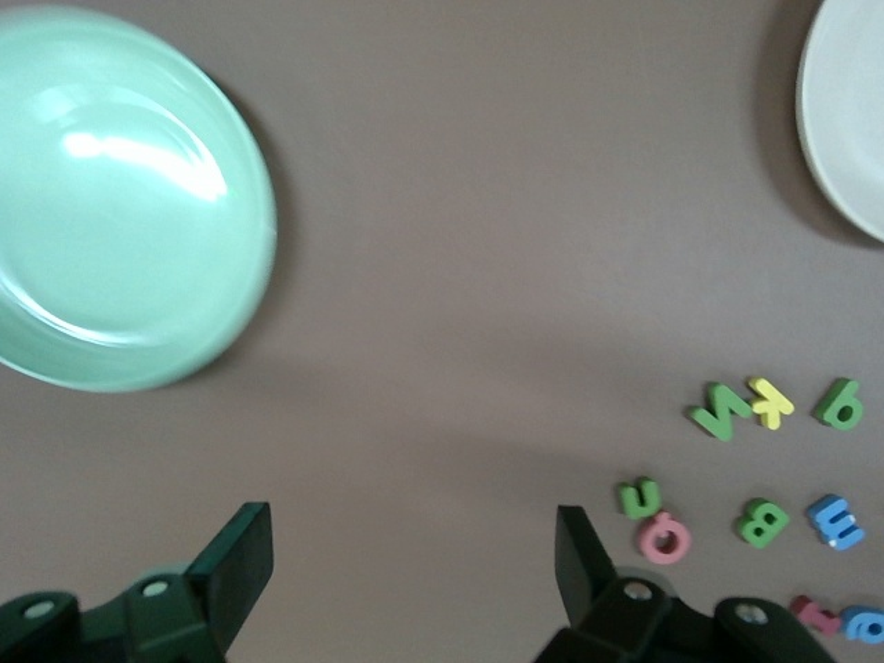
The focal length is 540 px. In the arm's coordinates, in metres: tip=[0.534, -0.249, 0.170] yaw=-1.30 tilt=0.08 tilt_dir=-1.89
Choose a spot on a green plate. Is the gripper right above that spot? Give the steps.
Green plate: pixel (140, 213)
Going straight down, the gripper lands at: (411, 396)
Offset right in the image ≈ -0.157 m
Offset up in the image ≈ 0.118 m
Image right, in the arm's axes = (cos(yaw), sin(yaw)) = (cos(-1.30), sin(-1.30)) = (0.267, -0.964)
Image up, in the arm's axes = (-sin(yaw), cos(yaw)) = (0.964, 0.267)
Move = offset right × image right + offset up × image up = -0.157 × (0.267, -0.964) + 0.118 × (0.964, 0.267) = (0.072, 0.183) m
New position = tip + move = (0.534, -0.249) + (0.072, 0.183) = (0.606, -0.066) m
Distance to move = √(0.072² + 0.183²) = 0.197 m
Lined up (within 0.02 m)? 0.197 ≥ 0.02, so no
